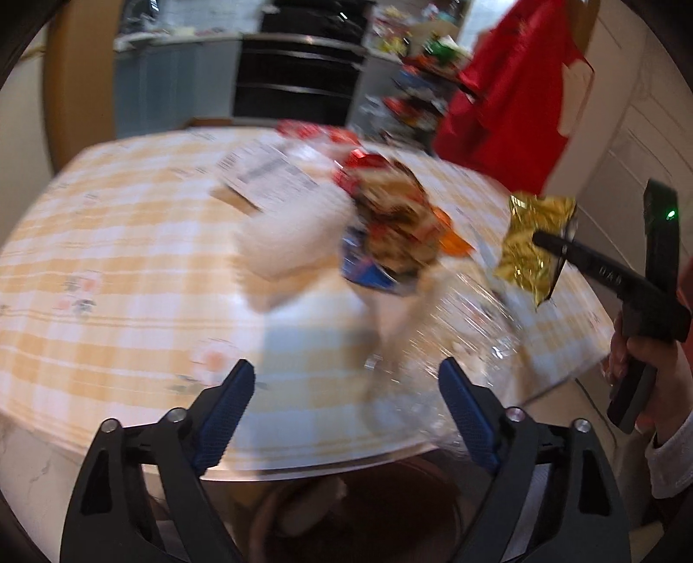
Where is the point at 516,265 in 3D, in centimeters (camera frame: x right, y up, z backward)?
(17.6, 2.3, -23.2)

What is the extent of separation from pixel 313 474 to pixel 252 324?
0.13 meters

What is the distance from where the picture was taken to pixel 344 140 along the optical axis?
0.42m

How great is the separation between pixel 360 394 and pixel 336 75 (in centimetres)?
205.1

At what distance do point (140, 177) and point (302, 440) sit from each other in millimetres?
428

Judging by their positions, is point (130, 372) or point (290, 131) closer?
point (130, 372)

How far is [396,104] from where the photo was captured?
125.4 cm

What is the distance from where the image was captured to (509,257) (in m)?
0.23

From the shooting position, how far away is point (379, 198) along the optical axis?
0.641ft

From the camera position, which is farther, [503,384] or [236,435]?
[503,384]

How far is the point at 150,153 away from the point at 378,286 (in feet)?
1.57

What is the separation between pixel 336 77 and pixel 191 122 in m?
1.16

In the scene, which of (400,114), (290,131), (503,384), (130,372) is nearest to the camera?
(130,372)

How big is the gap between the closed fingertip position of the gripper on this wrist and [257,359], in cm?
9.3

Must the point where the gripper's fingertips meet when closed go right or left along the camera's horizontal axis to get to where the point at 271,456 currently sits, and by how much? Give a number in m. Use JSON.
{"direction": "left", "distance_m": 0.049}

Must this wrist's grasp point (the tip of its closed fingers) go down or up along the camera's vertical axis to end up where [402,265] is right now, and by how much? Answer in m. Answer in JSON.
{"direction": "up", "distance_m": 0.054}

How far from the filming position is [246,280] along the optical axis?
23.6 cm

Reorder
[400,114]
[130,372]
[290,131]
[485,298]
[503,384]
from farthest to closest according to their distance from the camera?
[400,114] → [290,131] → [485,298] → [503,384] → [130,372]

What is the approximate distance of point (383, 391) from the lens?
0.20 meters

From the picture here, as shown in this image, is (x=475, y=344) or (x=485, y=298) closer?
(x=475, y=344)

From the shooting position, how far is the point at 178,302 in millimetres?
202

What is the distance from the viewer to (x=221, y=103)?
59.15 inches

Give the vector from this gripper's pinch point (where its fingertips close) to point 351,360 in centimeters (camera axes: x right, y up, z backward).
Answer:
(0.6, -2.5, -8.2)

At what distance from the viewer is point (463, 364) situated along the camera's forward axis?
0.772 ft

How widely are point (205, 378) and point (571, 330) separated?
0.51 meters

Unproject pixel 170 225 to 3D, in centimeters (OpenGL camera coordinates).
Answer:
(-20.1, 7.2, -25.5)

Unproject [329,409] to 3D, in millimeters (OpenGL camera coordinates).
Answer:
(-11, -90, -182)
